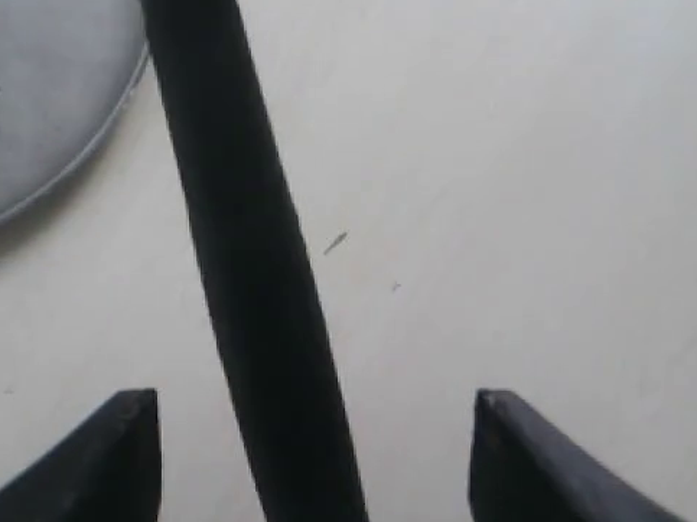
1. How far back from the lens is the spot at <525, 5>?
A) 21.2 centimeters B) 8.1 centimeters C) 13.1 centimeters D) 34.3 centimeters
D) 34.3 centimeters
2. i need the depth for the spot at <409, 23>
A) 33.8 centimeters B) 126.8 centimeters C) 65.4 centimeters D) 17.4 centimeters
A) 33.8 centimeters
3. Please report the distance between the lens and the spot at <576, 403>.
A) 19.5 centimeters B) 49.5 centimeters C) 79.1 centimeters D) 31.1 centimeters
D) 31.1 centimeters
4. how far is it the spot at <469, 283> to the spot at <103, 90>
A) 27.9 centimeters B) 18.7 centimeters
B) 18.7 centimeters
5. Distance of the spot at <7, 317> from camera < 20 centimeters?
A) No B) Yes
A) No
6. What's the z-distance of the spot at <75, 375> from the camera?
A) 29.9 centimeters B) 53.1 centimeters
A) 29.9 centimeters
